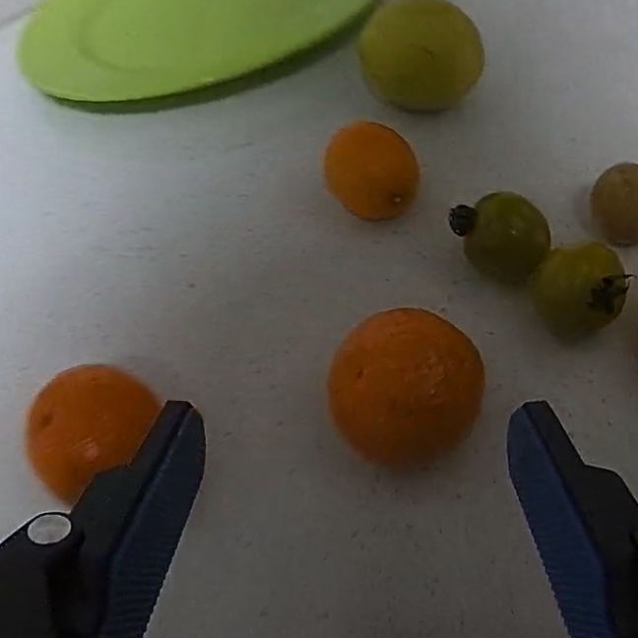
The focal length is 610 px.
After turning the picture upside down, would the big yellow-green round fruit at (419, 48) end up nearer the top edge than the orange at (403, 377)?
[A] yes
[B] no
B

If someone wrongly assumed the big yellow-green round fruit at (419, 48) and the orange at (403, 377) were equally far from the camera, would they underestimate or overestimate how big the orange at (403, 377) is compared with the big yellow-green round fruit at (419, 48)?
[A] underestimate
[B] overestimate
B

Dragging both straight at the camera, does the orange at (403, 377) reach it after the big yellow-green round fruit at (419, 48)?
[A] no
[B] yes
A

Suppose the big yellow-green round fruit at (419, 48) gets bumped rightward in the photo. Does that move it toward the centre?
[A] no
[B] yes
A

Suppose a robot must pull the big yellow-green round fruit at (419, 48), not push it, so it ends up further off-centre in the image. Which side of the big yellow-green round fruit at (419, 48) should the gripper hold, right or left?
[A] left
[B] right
B

